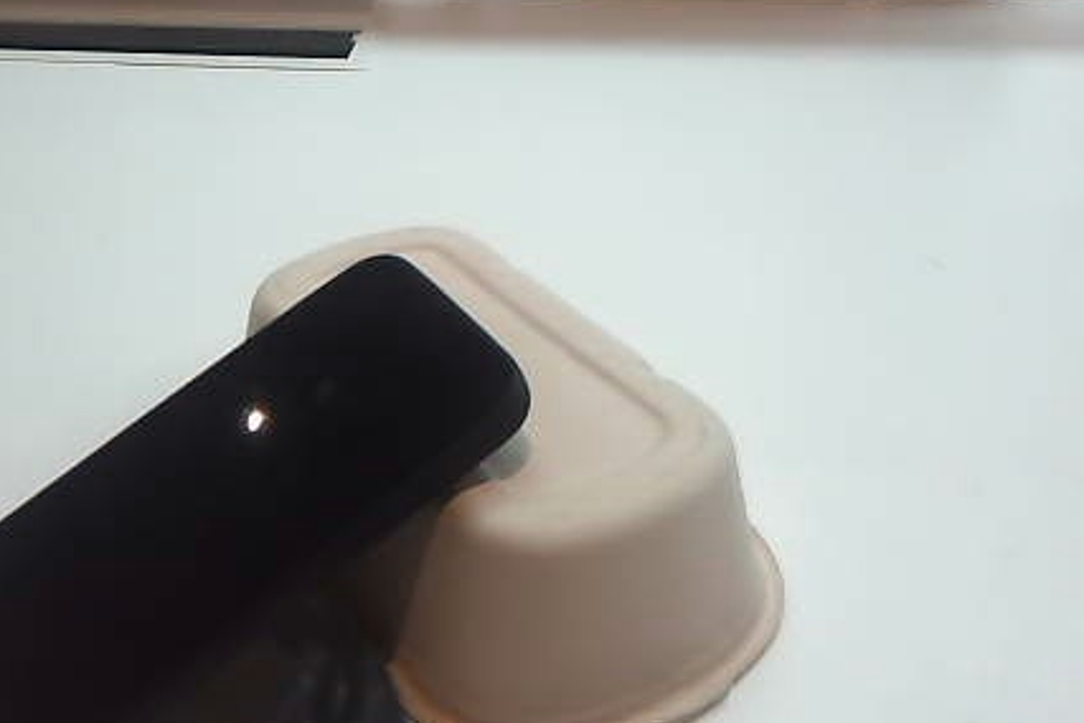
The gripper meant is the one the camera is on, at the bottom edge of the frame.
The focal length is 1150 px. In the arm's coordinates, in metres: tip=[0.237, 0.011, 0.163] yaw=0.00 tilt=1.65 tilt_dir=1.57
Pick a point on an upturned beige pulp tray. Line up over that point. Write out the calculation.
Upturned beige pulp tray: pixel (605, 587)
Spot straight below the gripper: below the image
Offset right in the image ≈ 0.041 m
Offset up in the image ≈ 0.133 m
Image right, in the arm's axes = (cos(yaw), sin(yaw)) = (cos(0.00), sin(0.00)) = (1.000, 0.000)
Image up, in the arm's axes = (-sin(yaw), cos(yaw)) = (0.000, 1.000)
Move = offset right × image right + offset up × image up = 0.041 × (1.000, 0.000) + 0.133 × (0.000, 1.000) = (0.041, 0.133) m
New position = tip + move = (0.237, 0.011) + (0.041, 0.133) = (0.278, 0.144) m
Distance to move = √(0.041² + 0.133²) = 0.139 m
Lined up before the move (within 0.02 m)? 0.139 ≥ 0.02, so no
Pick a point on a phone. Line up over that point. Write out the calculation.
Phone: pixel (196, 549)
Spot straight below the gripper: below the image
Offset right in the image ≈ -0.054 m
Offset up in the image ≈ 0.140 m
Image right, in the arm's axes = (cos(yaw), sin(yaw)) = (cos(0.00), sin(0.00)) = (1.000, 0.000)
Image up, in the arm's axes = (-sin(yaw), cos(yaw)) = (0.000, 1.000)
Move = offset right × image right + offset up × image up = -0.054 × (1.000, 0.000) + 0.140 × (0.000, 1.000) = (-0.054, 0.140) m
New position = tip + move = (0.237, 0.011) + (-0.054, 0.140) = (0.183, 0.151) m
Distance to move = √((-0.054)² + 0.140²) = 0.150 m
Lined up before the move (within 0.02 m)? 0.150 ≥ 0.02, so no
